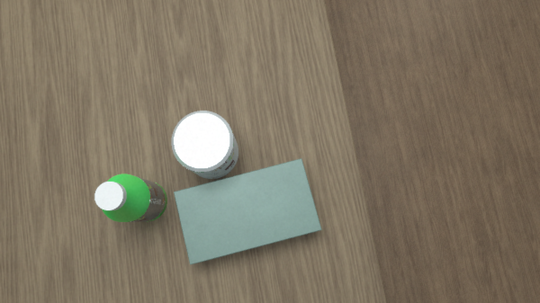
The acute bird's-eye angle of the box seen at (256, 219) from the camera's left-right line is 15 degrees.
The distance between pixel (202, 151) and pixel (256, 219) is 11.8 centimetres.
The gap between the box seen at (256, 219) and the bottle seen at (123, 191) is 1.9 centimetres.
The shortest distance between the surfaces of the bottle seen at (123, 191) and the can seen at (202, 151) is 4.7 centimetres.
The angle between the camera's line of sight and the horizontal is 82 degrees.
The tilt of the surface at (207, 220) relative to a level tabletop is 0 degrees.
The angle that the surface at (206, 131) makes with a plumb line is 90 degrees.
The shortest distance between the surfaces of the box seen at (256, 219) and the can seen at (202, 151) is 0.7 centimetres.
